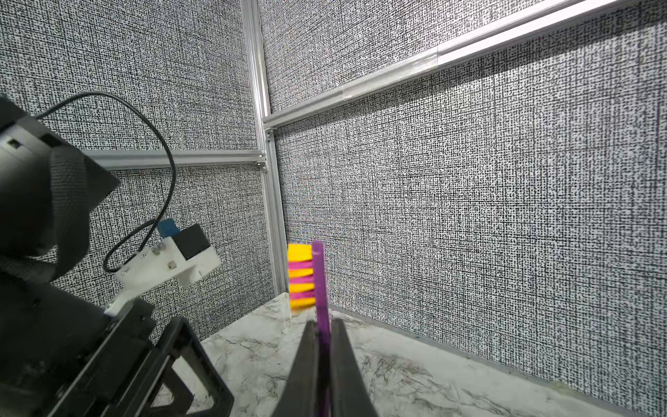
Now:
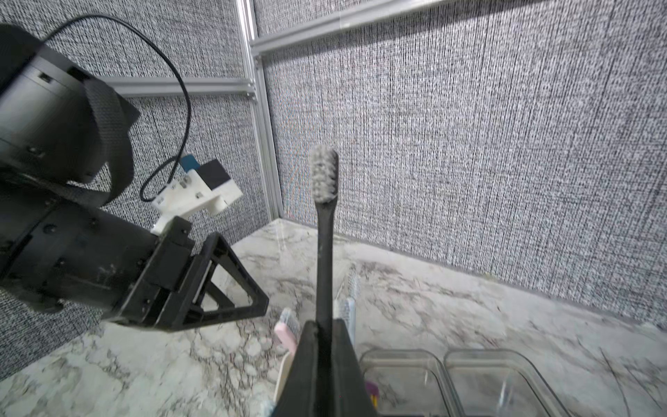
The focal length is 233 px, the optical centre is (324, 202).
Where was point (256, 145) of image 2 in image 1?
[265, 212]
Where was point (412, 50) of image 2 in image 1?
[416, 113]
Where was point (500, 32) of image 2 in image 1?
[509, 89]
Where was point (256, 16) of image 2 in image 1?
[270, 98]
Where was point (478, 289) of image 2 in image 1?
[548, 407]
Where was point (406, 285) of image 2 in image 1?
[440, 395]
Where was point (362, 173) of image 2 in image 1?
[375, 240]
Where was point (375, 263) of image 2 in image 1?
[395, 356]
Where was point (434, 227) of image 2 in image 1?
[468, 308]
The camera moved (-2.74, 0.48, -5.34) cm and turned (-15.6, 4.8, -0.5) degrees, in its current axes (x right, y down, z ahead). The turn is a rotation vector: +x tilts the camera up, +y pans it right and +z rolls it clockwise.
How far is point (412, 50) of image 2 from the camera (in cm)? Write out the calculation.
Match in image 1: (416, 113)
Lens distortion: small, but non-square pixels can throw off triangulation
Estimated depth ≈ 44.7 cm
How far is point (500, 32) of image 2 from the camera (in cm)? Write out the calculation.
Match in image 1: (509, 89)
Lens distortion: small, but non-square pixels can throw off triangulation
Estimated depth ≈ 36.8 cm
